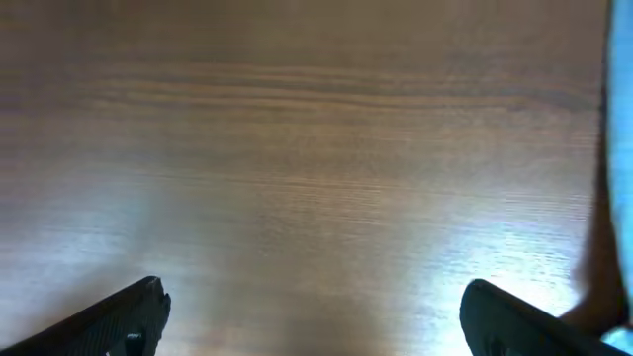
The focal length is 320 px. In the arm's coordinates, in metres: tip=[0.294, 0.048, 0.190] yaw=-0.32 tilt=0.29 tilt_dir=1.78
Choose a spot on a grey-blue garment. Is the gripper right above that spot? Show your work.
Grey-blue garment: at (622, 148)
Where the gripper would land: (348, 177)
Gap right in the picture ≈ 0.207 m
Gap up in the picture ≈ 0.032 m
Picture right, in the arm's axes = (cos(yaw), sin(yaw)) = (cos(-0.32), sin(-0.32)) = (0.949, -0.315)
Picture up, in the arm's axes = (-sin(yaw), cos(yaw)) = (0.315, 0.949)
Move = gap right × picture right + gap up × picture up = 0.207 × (0.949, -0.315) + 0.032 × (0.315, 0.949) = (0.207, -0.035) m
New position = tip + move = (0.294, 0.048) + (0.207, -0.035) = (0.501, 0.013) m
Length of the move = √(0.207² + (-0.035)²) = 0.210 m
Lined up (within 0.02 m)? 0.210 ≥ 0.02, so no
